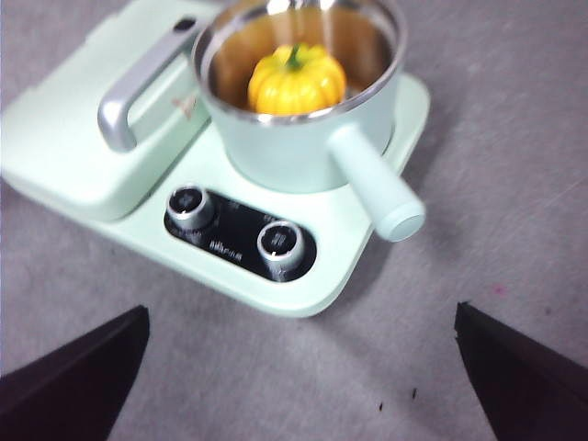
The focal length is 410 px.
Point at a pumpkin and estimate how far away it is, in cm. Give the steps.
Pixel: (296, 80)
Opposite edges: (249, 82), (345, 76)
Size in the image = sqrt((345 - 249)**2 + (82 - 76)**2) = 96 px
Real size ~ 8.1 cm
Depth = focal length * real size / size in the image = 410 * 8.1 / 96 = 34.6 cm
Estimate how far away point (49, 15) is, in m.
0.648
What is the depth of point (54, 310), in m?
0.372
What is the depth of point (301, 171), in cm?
31.2
